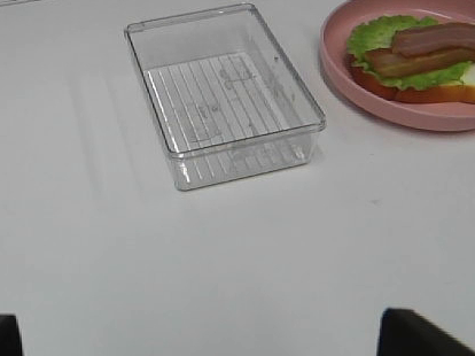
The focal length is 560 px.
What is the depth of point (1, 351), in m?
0.107
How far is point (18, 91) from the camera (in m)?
0.562
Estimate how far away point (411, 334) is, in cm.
10.4
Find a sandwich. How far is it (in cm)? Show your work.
Location: (410, 60)
Edge pixels: (433, 102), (441, 24)
Size in the image = √((441 − 433)² + (102 − 24)²) = 78 px
Physical size ≈ 7.8 cm
Distance = focal length × physical size / size in the image = 560 × 7.8 / 78 = 56.0 cm
